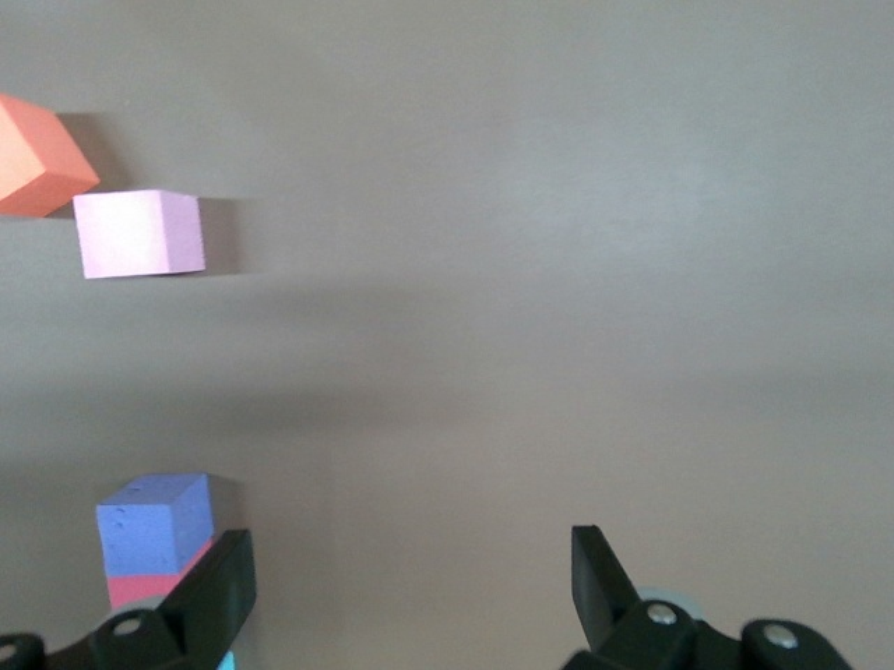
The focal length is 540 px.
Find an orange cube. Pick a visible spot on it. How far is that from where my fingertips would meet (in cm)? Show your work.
Where the fingertips would meet: pixel (414, 533), depth ≈ 16.4 cm
Orange cube: pixel (39, 152), depth ≈ 38.3 cm
Ahead = object depth - fingertip depth = 38.3 - 16.4 = 21.9 cm
Right of the fingertips ≈ -28.3 cm
Down from the fingertips ≈ -19.2 cm
Straight-line distance = √(ahead² + right² + down²) = √(21.9² + (-28.3)² + (-19.2)²) = 40.6 cm
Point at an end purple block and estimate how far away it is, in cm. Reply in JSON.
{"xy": [155, 525], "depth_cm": 41.9}
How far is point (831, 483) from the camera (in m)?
0.469
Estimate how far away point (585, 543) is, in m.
0.136
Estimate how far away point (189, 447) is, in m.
0.474
